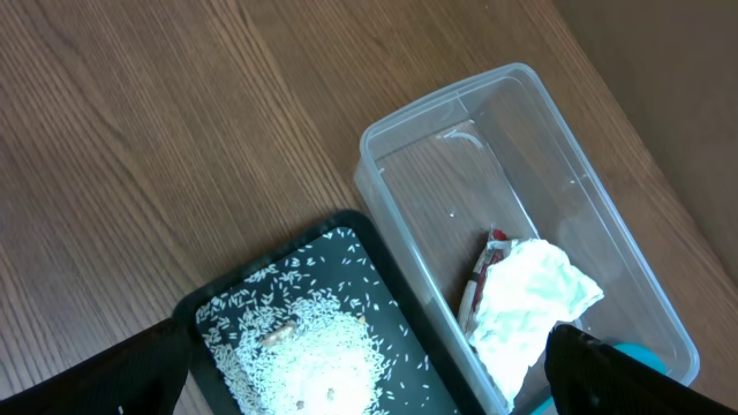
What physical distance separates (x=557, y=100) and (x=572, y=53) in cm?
7.7

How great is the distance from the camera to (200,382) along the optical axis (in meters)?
0.314

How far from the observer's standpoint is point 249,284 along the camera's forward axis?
13.33 inches

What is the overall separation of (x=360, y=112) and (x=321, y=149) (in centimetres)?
6.1

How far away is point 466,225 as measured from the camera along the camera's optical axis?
404mm

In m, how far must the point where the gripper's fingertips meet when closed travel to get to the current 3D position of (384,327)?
0.277

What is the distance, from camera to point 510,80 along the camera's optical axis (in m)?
0.349

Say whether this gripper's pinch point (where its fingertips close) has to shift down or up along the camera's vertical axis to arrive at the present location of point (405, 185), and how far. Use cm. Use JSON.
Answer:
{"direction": "up", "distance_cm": 5.8}

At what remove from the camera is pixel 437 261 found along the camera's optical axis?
0.388 m

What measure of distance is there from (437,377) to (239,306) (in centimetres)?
20.0

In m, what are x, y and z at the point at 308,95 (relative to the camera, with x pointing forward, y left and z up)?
(0.391, 0.067, 0.118)

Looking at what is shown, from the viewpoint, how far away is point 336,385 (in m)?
0.337

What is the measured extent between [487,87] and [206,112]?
26.8 centimetres

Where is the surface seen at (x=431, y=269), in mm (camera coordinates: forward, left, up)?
(385, -61, -63)

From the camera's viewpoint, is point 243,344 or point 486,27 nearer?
point 243,344

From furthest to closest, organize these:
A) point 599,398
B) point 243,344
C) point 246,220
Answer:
point 246,220
point 243,344
point 599,398

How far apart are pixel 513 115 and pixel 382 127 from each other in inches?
6.18

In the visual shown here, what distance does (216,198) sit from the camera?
0.351 metres

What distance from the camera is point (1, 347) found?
0.293 metres

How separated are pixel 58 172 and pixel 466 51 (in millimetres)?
437

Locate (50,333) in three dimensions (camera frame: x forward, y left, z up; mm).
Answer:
(302, 263, -102)

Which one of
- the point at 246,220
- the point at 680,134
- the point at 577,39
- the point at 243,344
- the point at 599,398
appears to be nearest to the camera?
the point at 599,398

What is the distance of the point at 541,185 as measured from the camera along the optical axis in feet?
1.264

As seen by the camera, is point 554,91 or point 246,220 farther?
point 554,91

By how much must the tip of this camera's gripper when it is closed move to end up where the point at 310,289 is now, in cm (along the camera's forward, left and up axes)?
(25.5, 5.7, -4.3)

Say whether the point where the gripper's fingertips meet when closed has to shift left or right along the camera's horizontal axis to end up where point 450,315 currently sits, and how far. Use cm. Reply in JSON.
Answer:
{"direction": "right", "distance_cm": 6.0}

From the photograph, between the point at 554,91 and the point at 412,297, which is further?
the point at 554,91
